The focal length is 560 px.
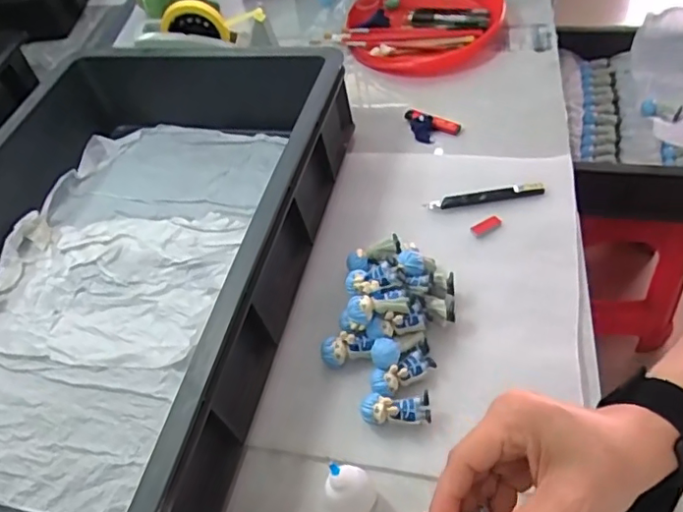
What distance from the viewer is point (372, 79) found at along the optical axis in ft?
2.784

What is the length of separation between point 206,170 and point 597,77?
741mm

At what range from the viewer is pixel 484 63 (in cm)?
82.5

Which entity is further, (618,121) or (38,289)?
(618,121)

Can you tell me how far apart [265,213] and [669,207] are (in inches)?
27.01

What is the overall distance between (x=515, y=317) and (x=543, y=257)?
0.265ft

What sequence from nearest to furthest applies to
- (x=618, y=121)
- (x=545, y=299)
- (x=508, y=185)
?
1. (x=545, y=299)
2. (x=508, y=185)
3. (x=618, y=121)

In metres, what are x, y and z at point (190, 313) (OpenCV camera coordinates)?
(-0.166, 0.064, 0.615)

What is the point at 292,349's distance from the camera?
0.565 meters

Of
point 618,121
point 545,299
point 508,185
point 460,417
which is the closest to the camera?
point 460,417

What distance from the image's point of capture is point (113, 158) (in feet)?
2.718

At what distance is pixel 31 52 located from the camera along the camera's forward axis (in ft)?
3.499

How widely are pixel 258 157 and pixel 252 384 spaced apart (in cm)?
34.1

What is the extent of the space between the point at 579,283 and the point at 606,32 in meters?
0.749

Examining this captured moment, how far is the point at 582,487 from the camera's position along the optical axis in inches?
9.84

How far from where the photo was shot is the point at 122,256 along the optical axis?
0.687 metres

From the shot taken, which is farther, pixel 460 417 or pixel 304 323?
pixel 304 323

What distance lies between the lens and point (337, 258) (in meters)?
0.632

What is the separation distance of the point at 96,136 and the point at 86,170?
0.060m

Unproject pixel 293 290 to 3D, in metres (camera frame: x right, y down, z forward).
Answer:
(-0.053, 0.038, 0.613)

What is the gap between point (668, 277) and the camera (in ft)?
3.669

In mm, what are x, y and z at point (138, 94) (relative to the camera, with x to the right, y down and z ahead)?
(-292, -231, 817)
